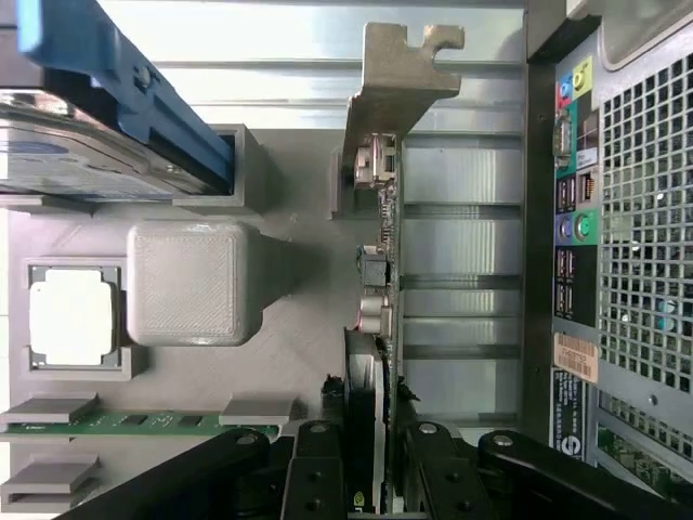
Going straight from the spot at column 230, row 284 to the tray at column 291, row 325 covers 14.4cm.
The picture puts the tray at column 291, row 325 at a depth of 23.6cm.
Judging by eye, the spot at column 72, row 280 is 21.9cm from the camera.
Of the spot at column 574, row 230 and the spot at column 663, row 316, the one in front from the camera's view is the spot at column 663, row 316.
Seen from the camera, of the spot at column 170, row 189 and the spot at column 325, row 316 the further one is the spot at column 325, row 316.
